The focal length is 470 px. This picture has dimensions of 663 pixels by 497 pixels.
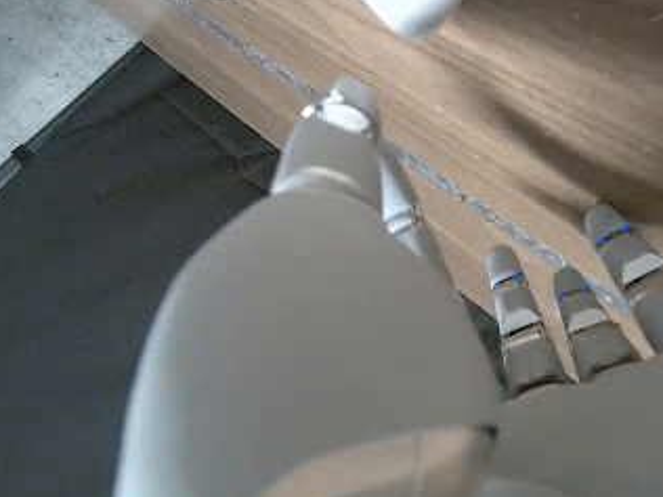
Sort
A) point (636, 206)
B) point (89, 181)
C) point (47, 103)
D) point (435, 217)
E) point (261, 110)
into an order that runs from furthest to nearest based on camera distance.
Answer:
point (47, 103), point (89, 181), point (261, 110), point (435, 217), point (636, 206)

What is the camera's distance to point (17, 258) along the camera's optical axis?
0.862m

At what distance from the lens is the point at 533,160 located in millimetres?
185

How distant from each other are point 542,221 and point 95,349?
0.679 metres

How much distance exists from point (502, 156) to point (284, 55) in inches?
7.68

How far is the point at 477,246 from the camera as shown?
0.340 m

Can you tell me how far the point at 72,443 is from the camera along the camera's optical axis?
0.703m

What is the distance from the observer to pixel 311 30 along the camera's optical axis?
273 mm

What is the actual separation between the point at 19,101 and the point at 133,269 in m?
0.407

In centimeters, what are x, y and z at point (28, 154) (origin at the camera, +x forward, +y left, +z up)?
(94.0, 47.8, 13.9)

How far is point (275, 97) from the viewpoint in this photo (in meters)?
0.470

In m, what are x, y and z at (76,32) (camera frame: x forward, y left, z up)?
(0.968, 0.416, 0.339)

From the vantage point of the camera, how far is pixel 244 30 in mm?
377

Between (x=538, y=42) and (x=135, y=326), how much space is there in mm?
687

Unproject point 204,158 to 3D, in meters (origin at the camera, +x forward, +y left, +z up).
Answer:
(0.776, 0.175, 0.121)

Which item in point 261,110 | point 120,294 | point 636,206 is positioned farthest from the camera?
point 120,294

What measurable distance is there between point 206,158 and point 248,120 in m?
0.115

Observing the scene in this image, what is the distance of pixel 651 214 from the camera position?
0.147 m

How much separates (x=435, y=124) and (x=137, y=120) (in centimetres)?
72.9

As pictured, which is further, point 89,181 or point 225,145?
point 89,181

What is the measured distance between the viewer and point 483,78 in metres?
0.171

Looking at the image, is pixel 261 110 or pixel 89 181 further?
pixel 89 181
